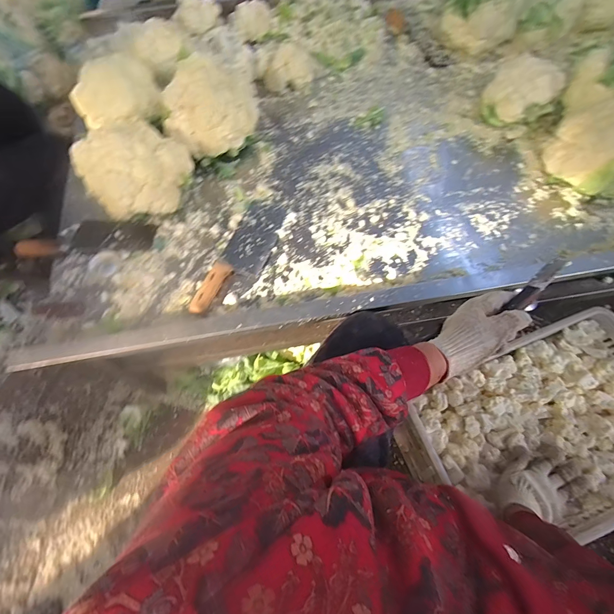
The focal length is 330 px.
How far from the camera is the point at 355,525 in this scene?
15.2 cm

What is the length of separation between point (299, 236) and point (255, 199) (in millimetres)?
140

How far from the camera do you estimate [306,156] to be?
801 mm

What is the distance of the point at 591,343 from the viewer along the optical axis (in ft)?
2.54

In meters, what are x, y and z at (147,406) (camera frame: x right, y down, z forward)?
(-0.453, 0.283, 0.948)

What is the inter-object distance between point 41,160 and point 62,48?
100.7 cm

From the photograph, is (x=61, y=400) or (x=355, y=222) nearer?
(x=355, y=222)

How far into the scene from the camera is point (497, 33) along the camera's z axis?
2.830 feet

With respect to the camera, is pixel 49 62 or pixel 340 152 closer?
pixel 340 152

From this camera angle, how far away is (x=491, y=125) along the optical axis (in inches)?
31.26

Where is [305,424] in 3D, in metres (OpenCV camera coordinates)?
(-0.002, 0.098, 0.278)

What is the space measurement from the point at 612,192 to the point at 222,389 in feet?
3.35

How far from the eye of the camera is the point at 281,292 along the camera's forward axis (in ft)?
2.12

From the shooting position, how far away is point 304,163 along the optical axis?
79.2 centimetres

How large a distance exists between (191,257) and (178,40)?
1.868ft

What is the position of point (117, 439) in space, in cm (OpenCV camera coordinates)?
(-52.4, 36.7, 91.9)

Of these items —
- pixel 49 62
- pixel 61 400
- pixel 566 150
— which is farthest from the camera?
pixel 49 62

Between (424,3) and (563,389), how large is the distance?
1.16 m

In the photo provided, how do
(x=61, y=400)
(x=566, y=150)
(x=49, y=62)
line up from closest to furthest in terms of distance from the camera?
(x=566, y=150) → (x=61, y=400) → (x=49, y=62)

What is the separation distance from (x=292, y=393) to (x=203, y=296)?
0.35 metres

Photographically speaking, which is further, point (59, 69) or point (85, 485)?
point (59, 69)

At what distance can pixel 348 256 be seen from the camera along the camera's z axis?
66.9 centimetres

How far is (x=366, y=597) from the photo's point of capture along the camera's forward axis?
12.8 cm
